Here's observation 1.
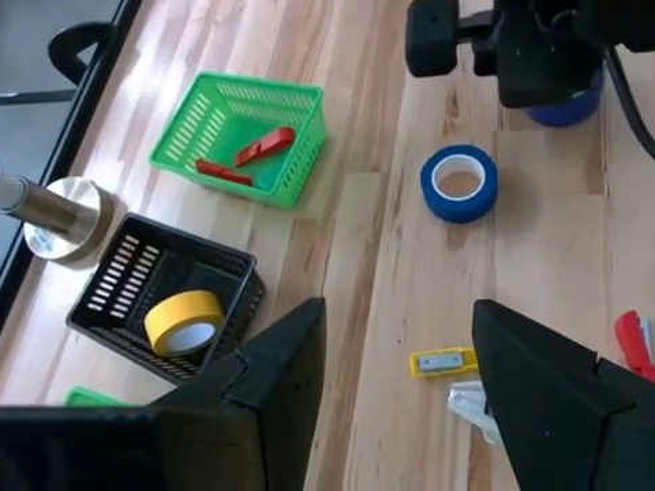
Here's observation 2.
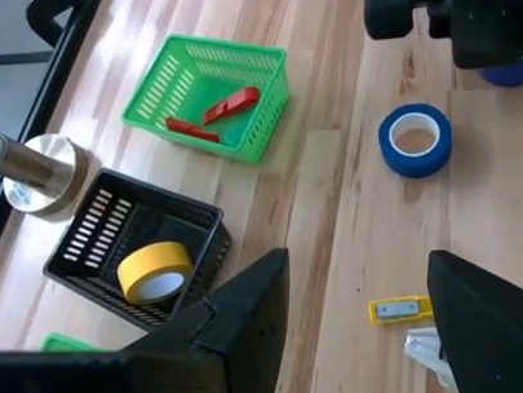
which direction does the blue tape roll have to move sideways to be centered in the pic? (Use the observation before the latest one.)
left

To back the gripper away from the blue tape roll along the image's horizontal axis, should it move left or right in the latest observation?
left

